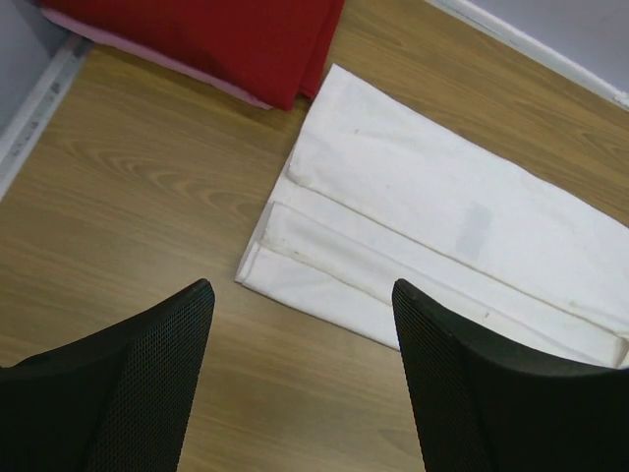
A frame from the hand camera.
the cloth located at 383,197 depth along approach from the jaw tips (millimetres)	189
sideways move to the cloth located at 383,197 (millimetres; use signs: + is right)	71
